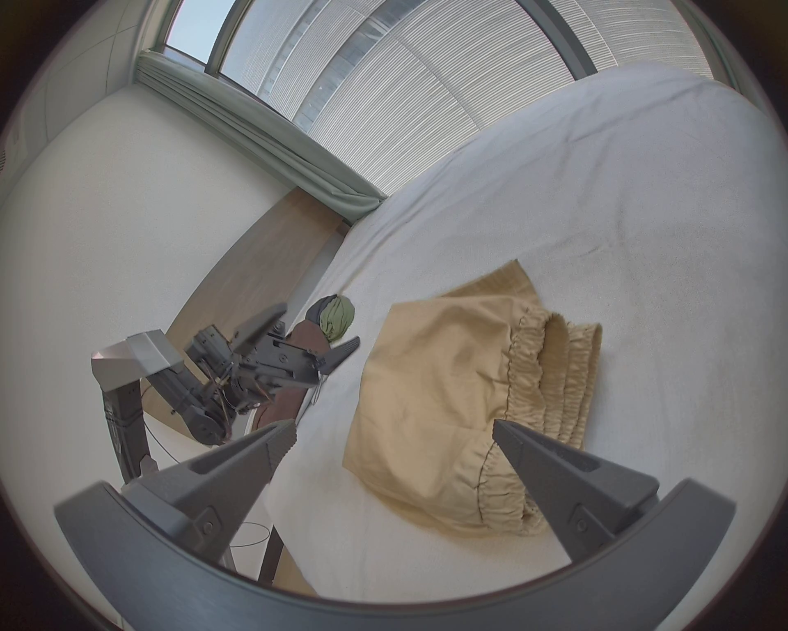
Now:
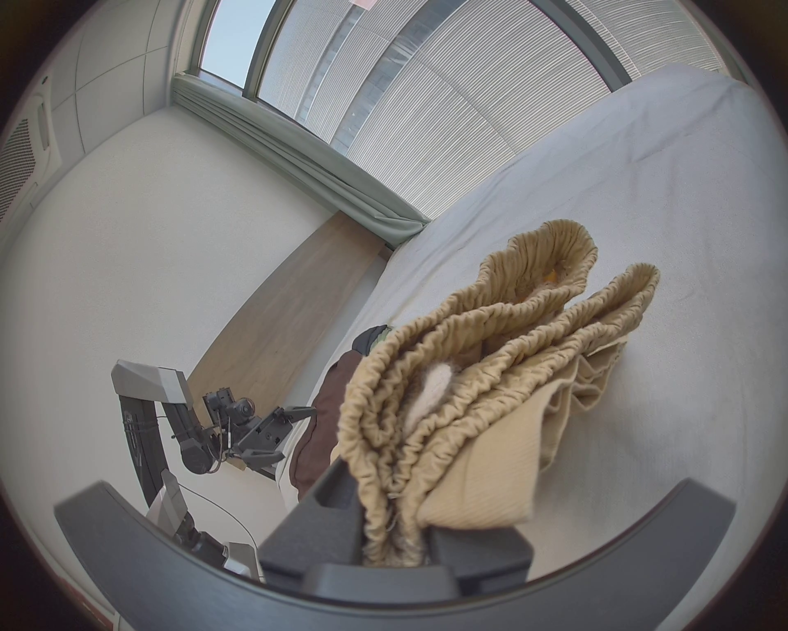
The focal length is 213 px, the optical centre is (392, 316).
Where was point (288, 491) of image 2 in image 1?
hidden
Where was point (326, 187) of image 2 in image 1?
[284, 163]
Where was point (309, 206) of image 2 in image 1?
[267, 182]
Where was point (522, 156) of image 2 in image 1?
[476, 137]
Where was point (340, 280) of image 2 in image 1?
[297, 256]
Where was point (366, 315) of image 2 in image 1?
[321, 287]
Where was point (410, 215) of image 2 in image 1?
[368, 191]
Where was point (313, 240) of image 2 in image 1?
[270, 216]
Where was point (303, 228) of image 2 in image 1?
[260, 204]
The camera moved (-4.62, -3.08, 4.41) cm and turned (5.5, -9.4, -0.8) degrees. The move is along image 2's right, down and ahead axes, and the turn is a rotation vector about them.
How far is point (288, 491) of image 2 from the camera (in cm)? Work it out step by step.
Same point in image 1: hidden, so can't triangulate
Depth by eye ≈ 48.3 cm
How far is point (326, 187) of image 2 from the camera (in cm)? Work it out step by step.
Same point in image 1: (284, 163)
Lens distortion: too large to triangulate
Depth by eye ≈ 114.6 cm
